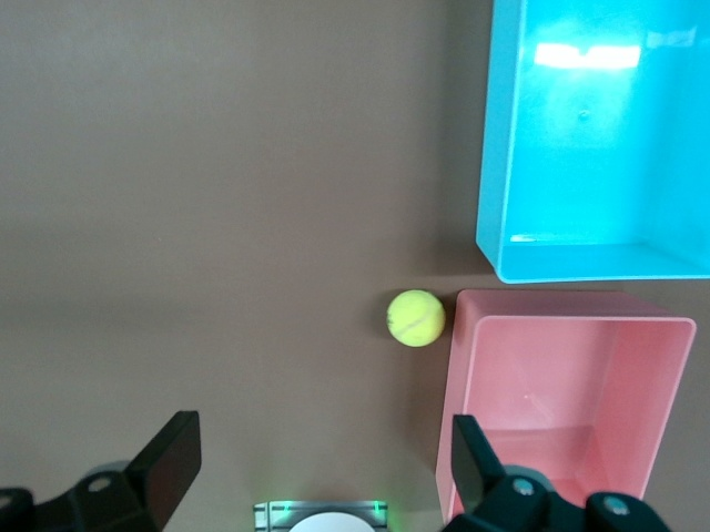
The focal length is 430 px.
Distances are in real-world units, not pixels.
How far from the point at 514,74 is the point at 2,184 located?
0.532m

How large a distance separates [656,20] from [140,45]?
531 mm

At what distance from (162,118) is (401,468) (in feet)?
1.777

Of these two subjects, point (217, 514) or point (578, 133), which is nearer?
point (578, 133)

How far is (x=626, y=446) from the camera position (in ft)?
1.770

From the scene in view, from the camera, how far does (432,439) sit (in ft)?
1.953

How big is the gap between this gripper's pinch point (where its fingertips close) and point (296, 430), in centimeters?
45.0

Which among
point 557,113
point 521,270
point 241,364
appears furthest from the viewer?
point 241,364

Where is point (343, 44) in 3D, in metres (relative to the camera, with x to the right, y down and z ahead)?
(-0.015, -0.228, 0.435)

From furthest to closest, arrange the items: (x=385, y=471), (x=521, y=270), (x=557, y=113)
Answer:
1. (x=385, y=471)
2. (x=557, y=113)
3. (x=521, y=270)

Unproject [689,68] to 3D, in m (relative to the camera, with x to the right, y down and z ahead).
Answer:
(0.356, -0.215, 0.457)

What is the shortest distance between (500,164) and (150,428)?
0.540 m

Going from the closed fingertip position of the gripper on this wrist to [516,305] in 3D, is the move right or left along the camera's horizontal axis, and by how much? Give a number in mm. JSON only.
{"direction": "right", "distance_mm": 185}

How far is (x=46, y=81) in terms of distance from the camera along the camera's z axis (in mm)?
431

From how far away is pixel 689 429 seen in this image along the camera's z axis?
61.2 cm

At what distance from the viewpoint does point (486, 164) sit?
1.506 ft

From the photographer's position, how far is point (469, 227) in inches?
19.81

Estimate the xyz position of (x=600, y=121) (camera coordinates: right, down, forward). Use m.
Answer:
(0.270, -0.163, 0.474)

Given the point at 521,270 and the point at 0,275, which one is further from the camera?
the point at 0,275

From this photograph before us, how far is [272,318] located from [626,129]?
1.520ft

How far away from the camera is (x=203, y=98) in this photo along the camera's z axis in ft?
1.456

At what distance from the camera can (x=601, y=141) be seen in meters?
0.480

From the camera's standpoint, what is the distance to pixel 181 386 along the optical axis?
54.8 centimetres

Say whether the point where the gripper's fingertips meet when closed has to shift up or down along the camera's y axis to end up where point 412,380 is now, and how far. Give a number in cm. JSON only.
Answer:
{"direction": "down", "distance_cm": 8.9}

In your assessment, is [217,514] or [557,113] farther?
[217,514]

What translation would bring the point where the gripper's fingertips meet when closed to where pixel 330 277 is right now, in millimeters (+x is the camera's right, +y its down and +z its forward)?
(-22, -48, 349)

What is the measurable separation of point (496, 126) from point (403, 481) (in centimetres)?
49.4
